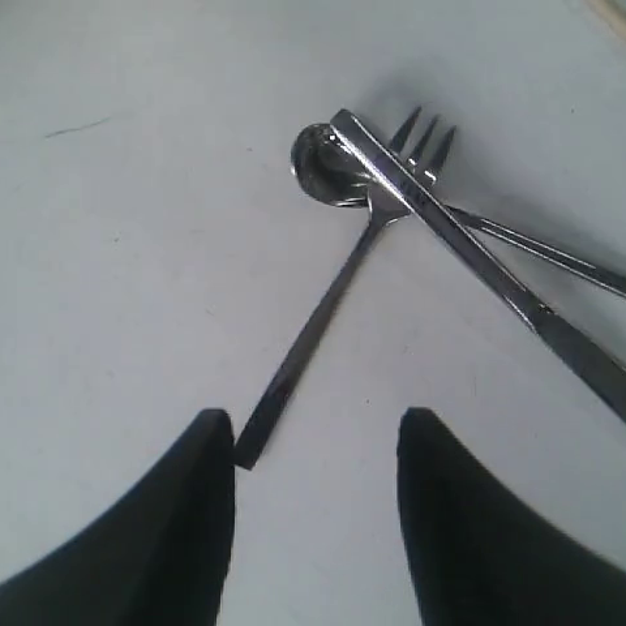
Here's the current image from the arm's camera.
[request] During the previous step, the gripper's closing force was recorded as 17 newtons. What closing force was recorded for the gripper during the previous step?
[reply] 17 newtons
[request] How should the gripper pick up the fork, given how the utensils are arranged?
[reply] Lift away the utensil lying across the fork first, then grasp the fork by its exposed handle.
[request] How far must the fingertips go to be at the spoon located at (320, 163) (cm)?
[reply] 15.2 cm
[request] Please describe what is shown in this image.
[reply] Several pieces of metal cutlery, including a fork and a spoon, lie overlapping on a pale surface, with two dark gripper fingers visible at the bottom.
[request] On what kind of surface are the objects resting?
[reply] A plain, light-coloured flat surface.
